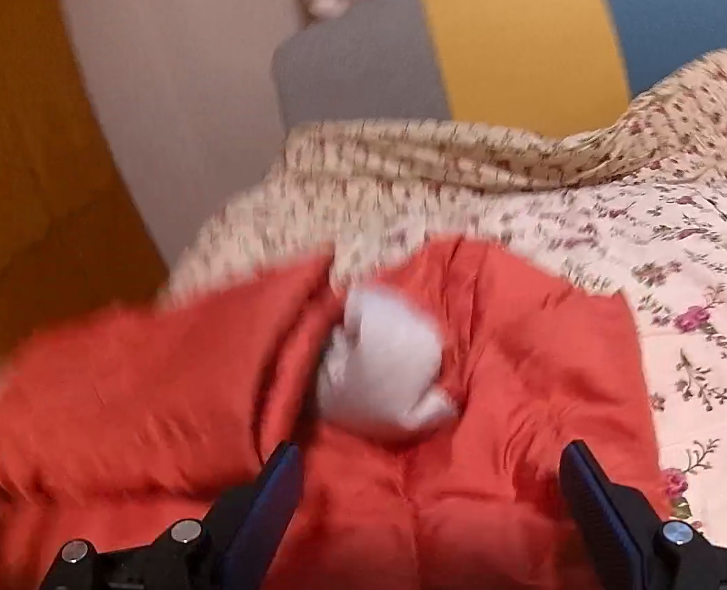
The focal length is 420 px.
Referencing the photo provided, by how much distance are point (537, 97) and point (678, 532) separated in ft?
2.816

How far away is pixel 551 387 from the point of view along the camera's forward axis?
161 millimetres

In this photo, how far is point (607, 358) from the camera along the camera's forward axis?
0.511 feet

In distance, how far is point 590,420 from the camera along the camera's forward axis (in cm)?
14.2

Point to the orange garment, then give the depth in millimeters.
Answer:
[430, 569], 117 millimeters

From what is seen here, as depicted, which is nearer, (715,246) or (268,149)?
(715,246)

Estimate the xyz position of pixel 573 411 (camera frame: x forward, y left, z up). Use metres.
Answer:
(0.148, -0.083, -0.045)

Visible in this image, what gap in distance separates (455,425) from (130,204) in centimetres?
177.7

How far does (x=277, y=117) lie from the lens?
1.250 meters

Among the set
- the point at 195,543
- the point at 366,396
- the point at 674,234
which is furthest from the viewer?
the point at 674,234

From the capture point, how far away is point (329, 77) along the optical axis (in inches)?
33.96

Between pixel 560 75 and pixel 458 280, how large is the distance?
727 mm

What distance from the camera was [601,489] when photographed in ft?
0.249

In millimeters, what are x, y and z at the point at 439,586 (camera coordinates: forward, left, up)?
(111, -22, -93)

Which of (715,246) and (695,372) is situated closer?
(695,372)

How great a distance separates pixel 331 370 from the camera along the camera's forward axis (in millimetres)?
167

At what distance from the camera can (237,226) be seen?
0.708m

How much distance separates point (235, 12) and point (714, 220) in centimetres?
134.5
